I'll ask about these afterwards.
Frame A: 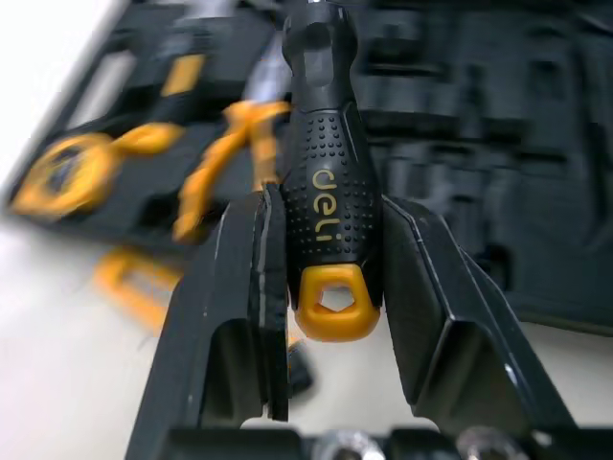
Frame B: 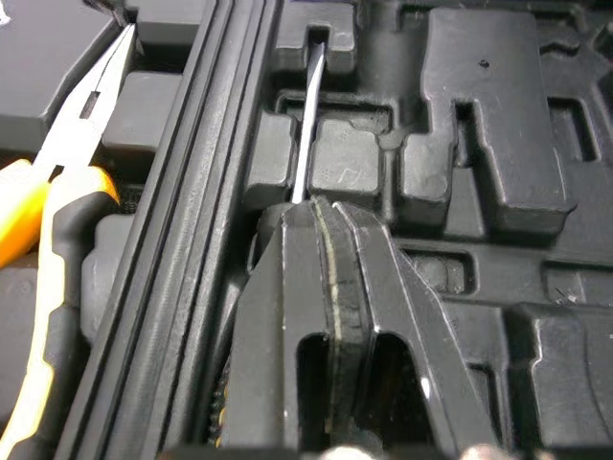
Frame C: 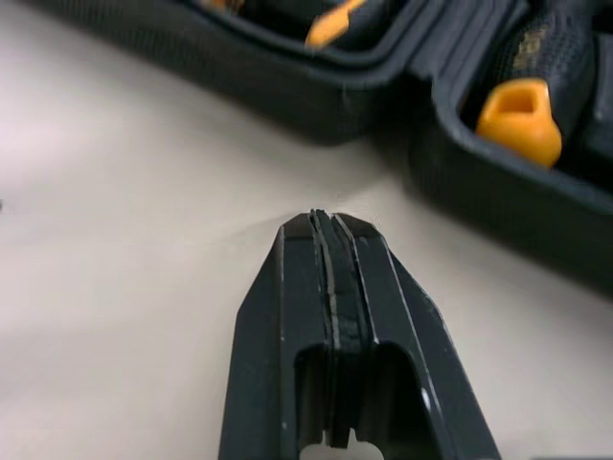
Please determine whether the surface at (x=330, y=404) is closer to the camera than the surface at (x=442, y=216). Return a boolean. true
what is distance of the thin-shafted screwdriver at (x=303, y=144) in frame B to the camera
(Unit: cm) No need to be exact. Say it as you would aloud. twelve centimetres
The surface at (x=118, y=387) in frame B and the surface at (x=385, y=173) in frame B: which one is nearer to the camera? the surface at (x=118, y=387) in frame B
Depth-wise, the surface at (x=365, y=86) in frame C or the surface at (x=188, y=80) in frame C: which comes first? the surface at (x=365, y=86) in frame C
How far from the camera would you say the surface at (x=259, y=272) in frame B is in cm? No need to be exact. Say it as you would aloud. seven centimetres
